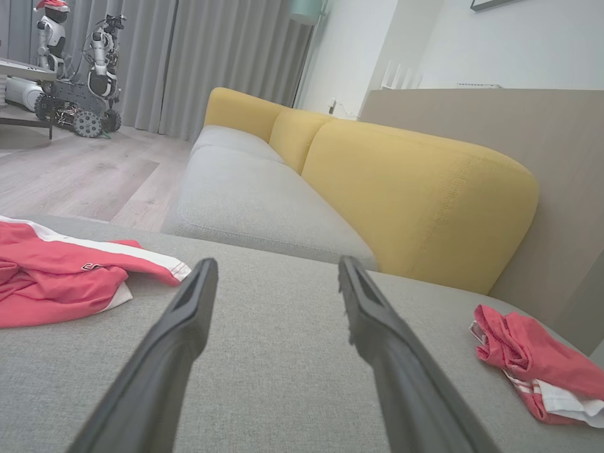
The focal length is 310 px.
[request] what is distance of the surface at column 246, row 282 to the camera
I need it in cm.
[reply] 42.6
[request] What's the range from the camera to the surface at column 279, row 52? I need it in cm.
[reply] 346.1
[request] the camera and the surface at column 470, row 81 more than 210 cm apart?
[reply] No
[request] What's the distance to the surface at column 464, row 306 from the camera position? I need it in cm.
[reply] 60.3
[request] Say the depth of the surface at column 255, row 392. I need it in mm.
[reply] 268
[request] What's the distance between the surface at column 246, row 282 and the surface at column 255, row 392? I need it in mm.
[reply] 177
